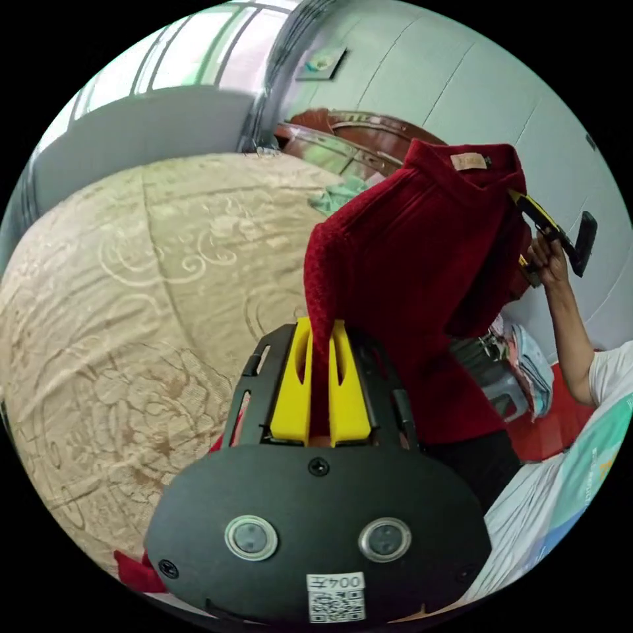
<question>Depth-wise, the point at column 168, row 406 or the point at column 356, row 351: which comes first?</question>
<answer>the point at column 356, row 351</answer>
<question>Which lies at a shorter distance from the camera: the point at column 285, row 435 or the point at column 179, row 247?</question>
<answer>the point at column 285, row 435</answer>
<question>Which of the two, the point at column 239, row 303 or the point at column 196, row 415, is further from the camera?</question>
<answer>the point at column 239, row 303</answer>
